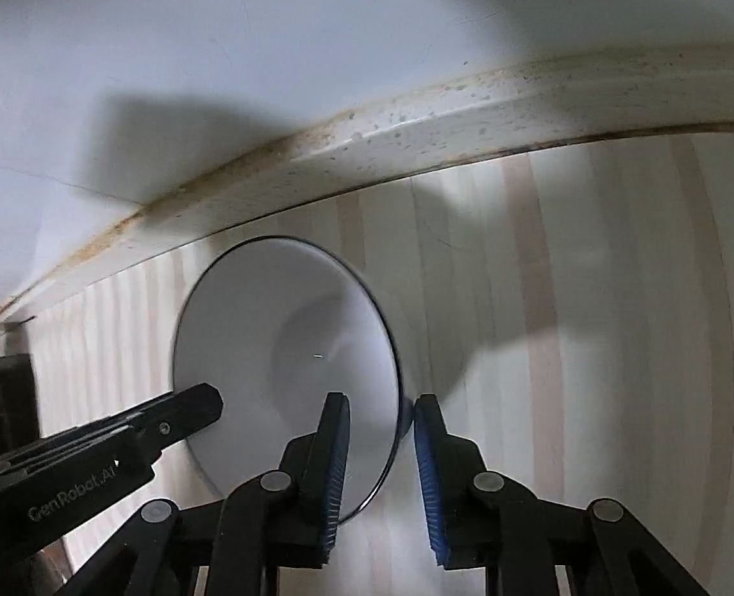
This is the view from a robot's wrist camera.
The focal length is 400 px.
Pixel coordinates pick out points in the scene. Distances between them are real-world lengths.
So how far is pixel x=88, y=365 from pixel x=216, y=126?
30.7 cm
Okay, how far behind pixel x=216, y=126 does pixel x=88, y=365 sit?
17.8 cm
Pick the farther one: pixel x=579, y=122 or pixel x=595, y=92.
Pixel x=579, y=122
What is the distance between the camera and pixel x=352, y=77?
11.6 cm
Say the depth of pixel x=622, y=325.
12.7 cm
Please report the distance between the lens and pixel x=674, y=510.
10.7 cm
